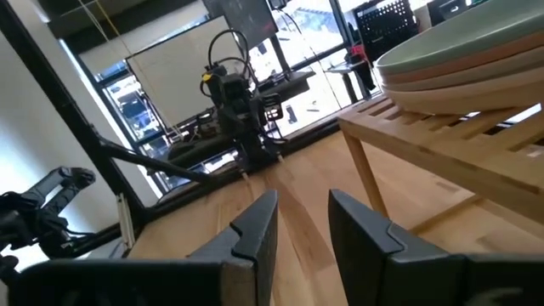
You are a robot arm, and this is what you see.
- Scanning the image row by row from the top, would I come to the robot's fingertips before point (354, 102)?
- no
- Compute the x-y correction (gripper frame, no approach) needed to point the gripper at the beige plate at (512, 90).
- right by 11.4 cm; up by 3.6 cm
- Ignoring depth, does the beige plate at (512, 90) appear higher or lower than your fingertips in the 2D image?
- higher
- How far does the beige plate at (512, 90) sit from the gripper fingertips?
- 13.1 cm
